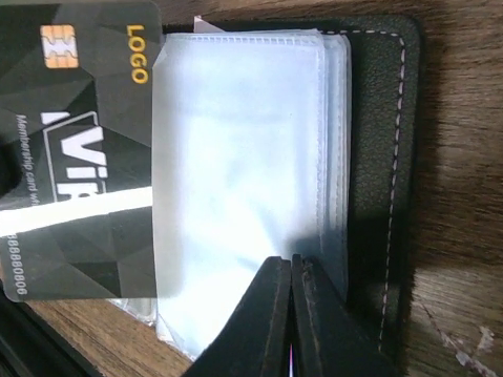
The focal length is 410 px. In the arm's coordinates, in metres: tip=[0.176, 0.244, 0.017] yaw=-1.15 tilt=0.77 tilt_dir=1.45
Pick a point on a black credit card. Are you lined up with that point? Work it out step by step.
Black credit card: at (67, 124)
Where the gripper would land if lowered vertically: (314, 270)
Gap right in the picture ≈ -0.057 m
Gap up in the picture ≈ 0.036 m
Picture right, in the arm's axes = (cos(yaw), sin(yaw)) = (cos(-1.15), sin(-1.15)) = (0.408, -0.913)
Picture up, in the arm's axes = (-sin(yaw), cos(yaw)) = (0.913, 0.408)
Move = gap right · picture right + gap up · picture up = -0.057 · (0.408, -0.913) + 0.036 · (0.913, 0.408) = (0.010, 0.067) m
Goal = tip + move = (0.176, 0.244) + (0.010, 0.067) = (0.186, 0.311) m
Distance to move = √(0.010² + 0.067²) = 0.068 m
Lined up (within 0.02 m)? 0.068 ≥ 0.02, so no
